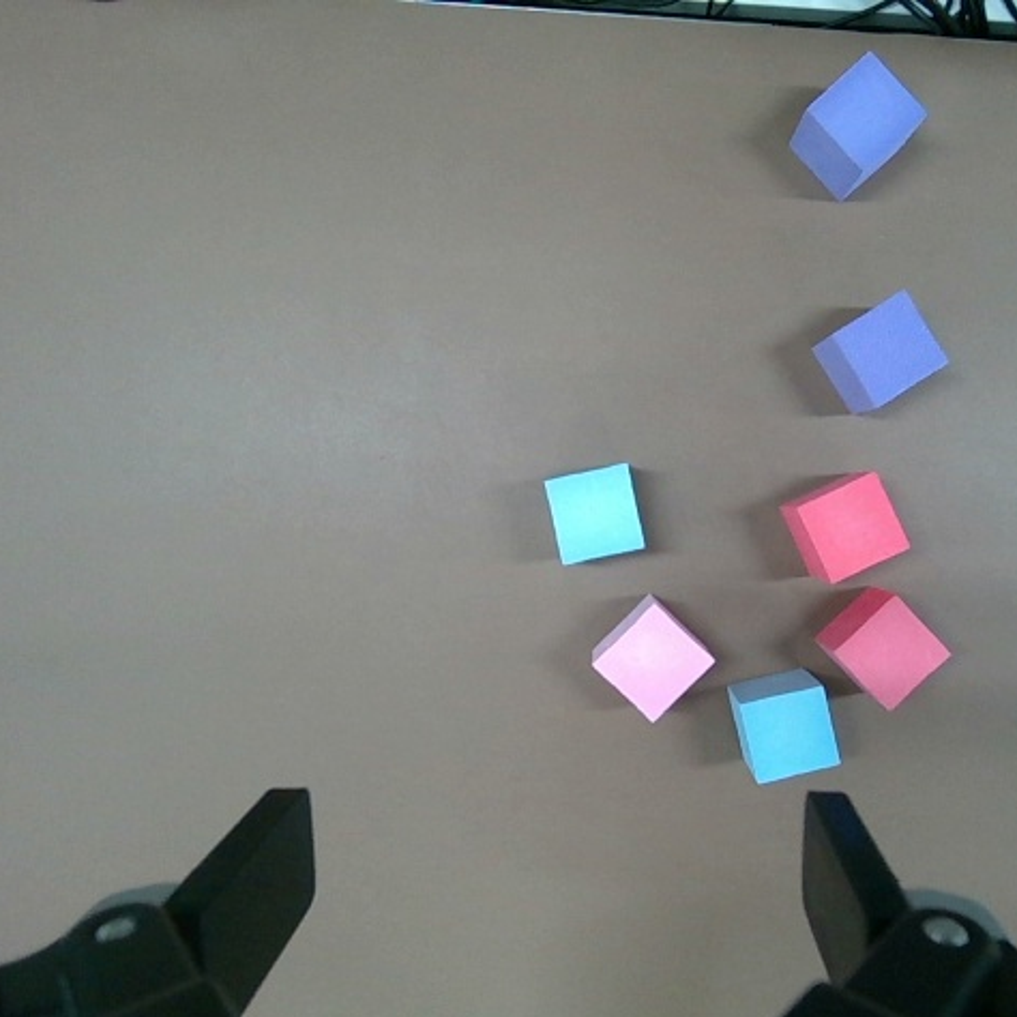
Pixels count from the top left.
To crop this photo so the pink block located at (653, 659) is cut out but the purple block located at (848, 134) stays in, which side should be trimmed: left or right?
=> left
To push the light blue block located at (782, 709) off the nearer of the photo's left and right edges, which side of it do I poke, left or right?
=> left
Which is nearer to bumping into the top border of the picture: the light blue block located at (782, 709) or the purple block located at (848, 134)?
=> the purple block
